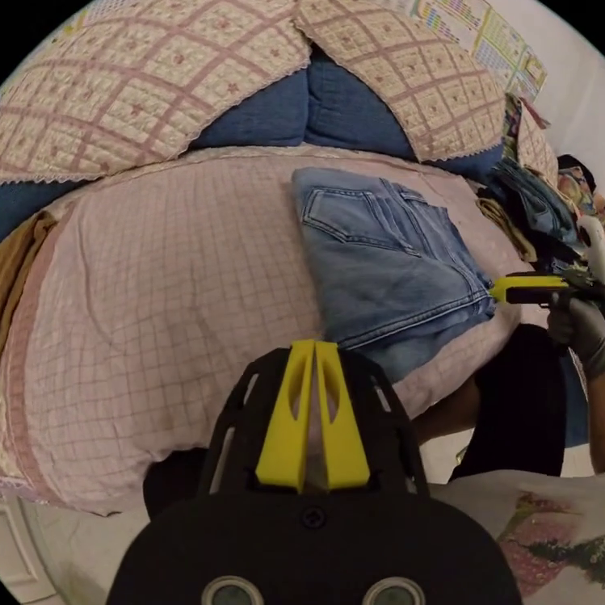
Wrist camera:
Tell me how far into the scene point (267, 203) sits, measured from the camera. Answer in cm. 45.3 centimeters
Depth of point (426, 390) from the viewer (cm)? 31.8 centimeters
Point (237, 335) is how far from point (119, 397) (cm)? 17.1 centimeters
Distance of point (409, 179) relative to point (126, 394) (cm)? 94.1 centimeters
